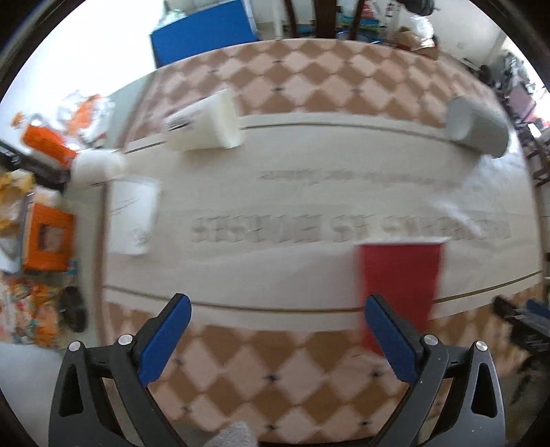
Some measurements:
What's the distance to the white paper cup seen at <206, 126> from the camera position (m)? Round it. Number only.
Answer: 0.21
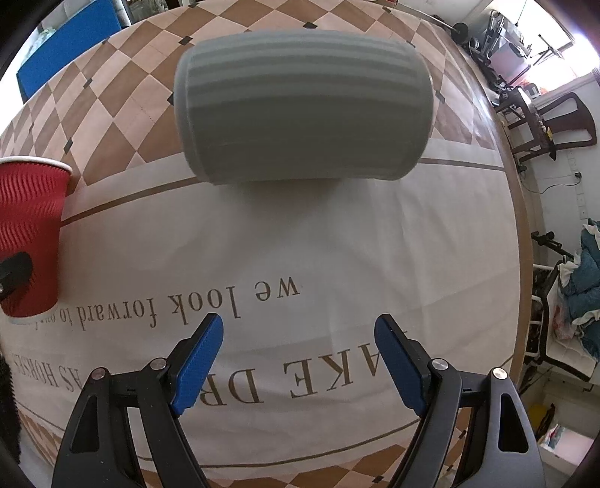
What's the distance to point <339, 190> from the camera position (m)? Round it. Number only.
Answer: 0.15
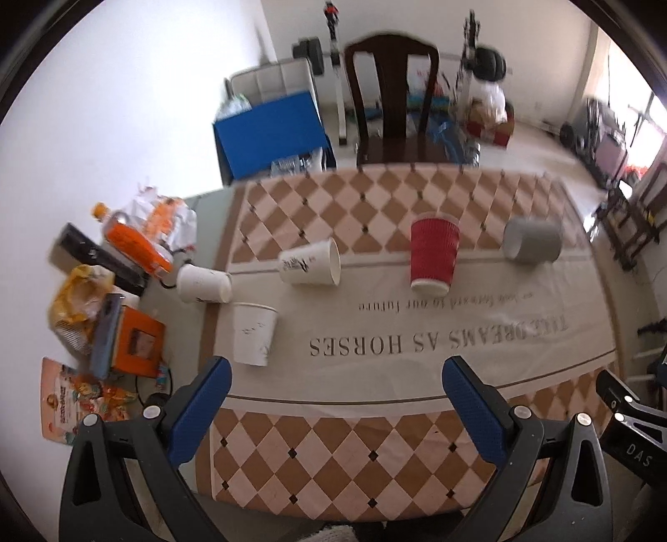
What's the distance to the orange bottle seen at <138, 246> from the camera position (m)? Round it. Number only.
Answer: 0.39
